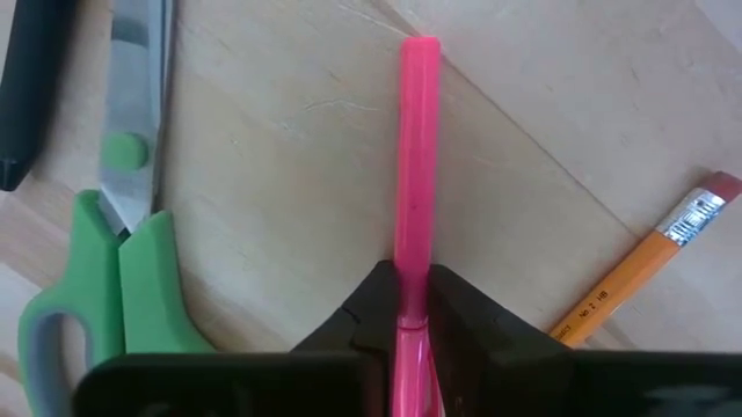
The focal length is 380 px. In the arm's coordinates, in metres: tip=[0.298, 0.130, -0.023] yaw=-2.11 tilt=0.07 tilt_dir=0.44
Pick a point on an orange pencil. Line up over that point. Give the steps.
Orange pencil: at (649, 261)
Where the gripper would land: (407, 274)
Gap right in the picture ≈ 0.061 m
Gap up in the picture ≈ 0.011 m
Picture right, in the arm's axes = (cos(yaw), sin(yaw)) = (cos(-2.11), sin(-2.11)) = (-0.513, -0.858)
Picture up, in the arm's axes = (-sin(yaw), cos(yaw)) = (0.858, -0.513)
Move = gap right · picture right + gap up · picture up = 0.061 · (-0.513, -0.858) + 0.011 · (0.858, -0.513) = (-0.022, -0.058) m
Goal = tip + move = (0.298, 0.130) + (-0.022, -0.058) = (0.276, 0.072) m
Length of the move = √((-0.022)² + (-0.058)²) = 0.062 m
Lined up before the move (within 0.02 m)? 0.062 ≥ 0.02, so no
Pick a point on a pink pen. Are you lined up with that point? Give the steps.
Pink pen: at (419, 151)
Where the gripper would land: (407, 274)
Gap right in the picture ≈ 0.001 m
Gap up in the picture ≈ 0.037 m
Picture right, in the arm's axes = (cos(yaw), sin(yaw)) = (cos(-2.11), sin(-2.11)) = (-0.513, -0.858)
Picture up, in the arm's axes = (-sin(yaw), cos(yaw)) = (0.858, -0.513)
Move = gap right · picture right + gap up · picture up = 0.001 · (-0.513, -0.858) + 0.037 · (0.858, -0.513) = (0.031, -0.020) m
Goal = tip + move = (0.298, 0.130) + (0.031, -0.020) = (0.329, 0.110) m
Length of the move = √(0.031² + (-0.020)²) = 0.037 m
Lined up (within 0.02 m)? 0.037 ≥ 0.02, so no
